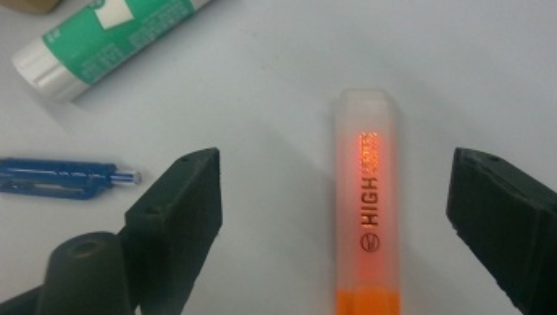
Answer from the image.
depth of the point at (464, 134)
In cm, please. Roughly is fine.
15 centimetres
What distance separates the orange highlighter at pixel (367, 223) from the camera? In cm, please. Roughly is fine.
13 centimetres
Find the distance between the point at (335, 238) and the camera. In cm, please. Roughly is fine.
15 centimetres
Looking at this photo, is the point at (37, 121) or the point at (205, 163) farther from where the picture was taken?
The point at (37, 121)
